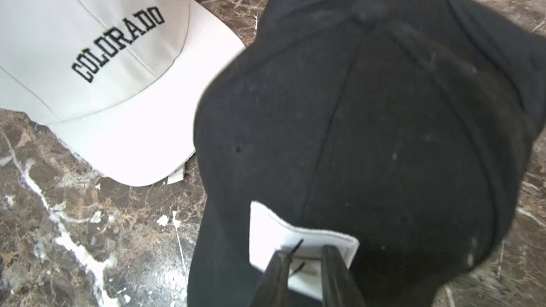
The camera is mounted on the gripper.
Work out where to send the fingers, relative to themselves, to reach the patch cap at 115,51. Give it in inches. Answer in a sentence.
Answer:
Measured from the fingertips in the gripper frame, the patch cap at 115,51 lies 6.0 inches left, 2.7 inches up and 4.6 inches forward.
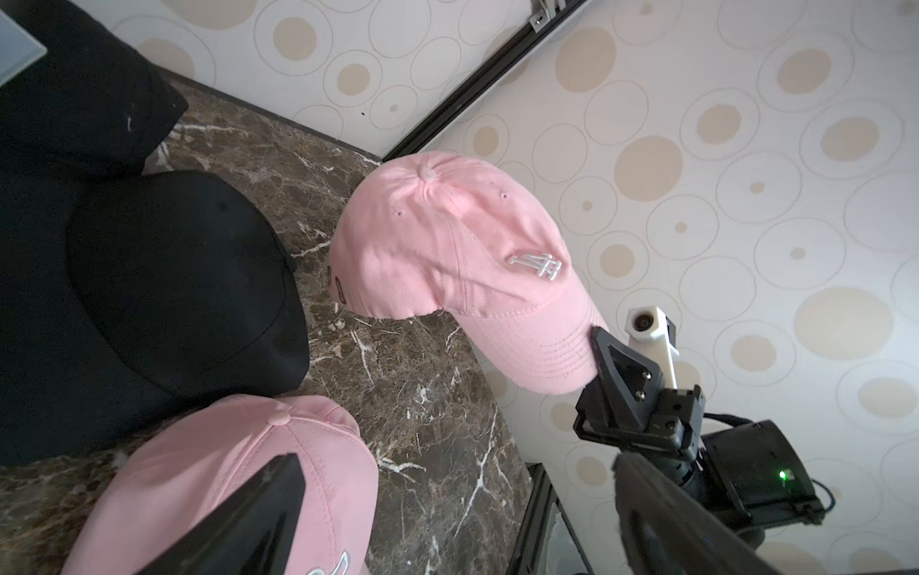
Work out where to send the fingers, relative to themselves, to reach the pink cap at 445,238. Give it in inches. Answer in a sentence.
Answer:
Measured from the fingertips in the gripper frame, the pink cap at 445,238 lies 0.3 inches left, 0.4 inches up and 6.5 inches forward.
